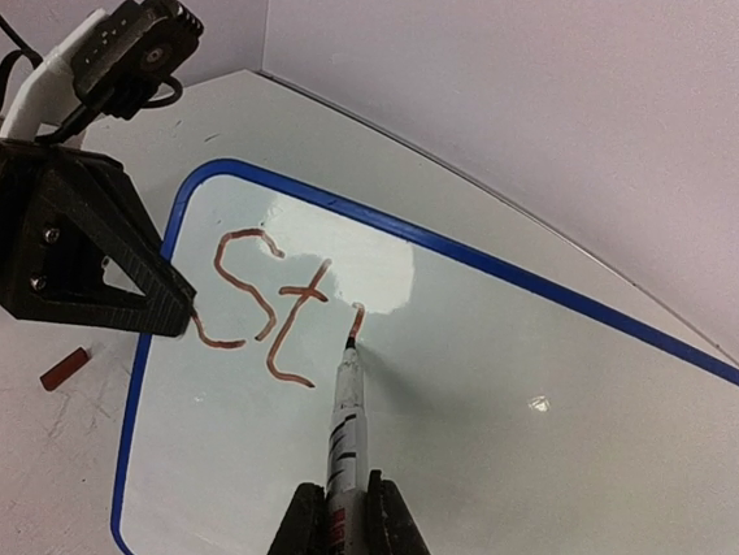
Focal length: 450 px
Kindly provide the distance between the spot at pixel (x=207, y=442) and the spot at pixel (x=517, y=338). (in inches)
4.7
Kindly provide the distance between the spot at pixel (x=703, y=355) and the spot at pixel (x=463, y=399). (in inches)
3.4
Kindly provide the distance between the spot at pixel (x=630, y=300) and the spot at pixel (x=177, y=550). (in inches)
20.0
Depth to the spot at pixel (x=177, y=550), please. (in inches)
6.9
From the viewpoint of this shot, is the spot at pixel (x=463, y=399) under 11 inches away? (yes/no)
yes
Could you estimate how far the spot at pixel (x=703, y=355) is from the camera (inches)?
4.9
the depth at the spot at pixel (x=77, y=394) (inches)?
10.3
